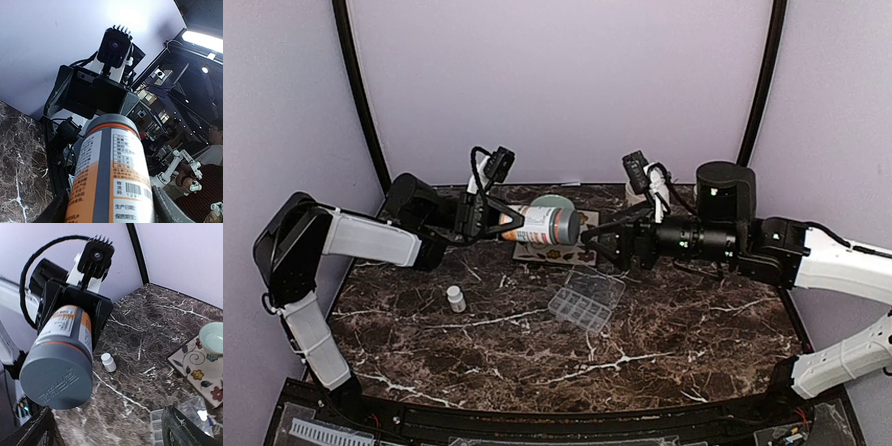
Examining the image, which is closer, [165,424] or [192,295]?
[165,424]

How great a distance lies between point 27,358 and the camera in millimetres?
94

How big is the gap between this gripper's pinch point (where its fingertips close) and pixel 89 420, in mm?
348

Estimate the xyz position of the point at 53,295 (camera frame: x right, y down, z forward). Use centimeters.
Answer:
(-7.0, -4.7, 17.8)

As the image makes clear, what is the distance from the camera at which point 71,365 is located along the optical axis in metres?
0.091

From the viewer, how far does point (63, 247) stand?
60.0 centimetres

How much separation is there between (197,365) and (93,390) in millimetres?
311

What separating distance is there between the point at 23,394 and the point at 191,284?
0.838 m

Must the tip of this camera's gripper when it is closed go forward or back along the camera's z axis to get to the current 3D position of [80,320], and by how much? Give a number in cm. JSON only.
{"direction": "forward", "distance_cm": 5.6}

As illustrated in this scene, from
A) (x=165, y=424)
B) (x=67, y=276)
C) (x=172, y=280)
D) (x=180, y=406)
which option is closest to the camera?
(x=165, y=424)

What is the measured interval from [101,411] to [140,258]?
77.0cm

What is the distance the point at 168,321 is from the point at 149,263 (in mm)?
407

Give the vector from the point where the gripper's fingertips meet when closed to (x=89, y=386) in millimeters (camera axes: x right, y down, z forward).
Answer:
(-12, -19, 6)

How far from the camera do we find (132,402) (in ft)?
1.284

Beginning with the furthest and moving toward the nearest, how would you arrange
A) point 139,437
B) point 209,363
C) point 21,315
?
point 21,315 > point 209,363 > point 139,437

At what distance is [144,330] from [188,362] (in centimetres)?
21.3

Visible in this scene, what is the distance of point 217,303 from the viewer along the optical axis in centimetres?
55.1

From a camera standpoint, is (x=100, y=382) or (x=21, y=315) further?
(x=21, y=315)

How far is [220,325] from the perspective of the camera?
1.287 feet

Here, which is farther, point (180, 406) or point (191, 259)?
point (191, 259)

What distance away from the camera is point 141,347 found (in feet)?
1.729

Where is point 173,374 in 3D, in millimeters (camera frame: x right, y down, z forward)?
(174, 112, 413)

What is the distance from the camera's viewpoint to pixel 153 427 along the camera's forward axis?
323 millimetres

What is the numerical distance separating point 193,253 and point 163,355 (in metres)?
0.421

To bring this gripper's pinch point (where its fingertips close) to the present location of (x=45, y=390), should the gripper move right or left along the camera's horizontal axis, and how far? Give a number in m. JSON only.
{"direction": "left", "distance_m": 0.043}

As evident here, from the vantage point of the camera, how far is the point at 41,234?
1.711ft

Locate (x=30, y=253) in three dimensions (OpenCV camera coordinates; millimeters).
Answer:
(-329, -332, 535)
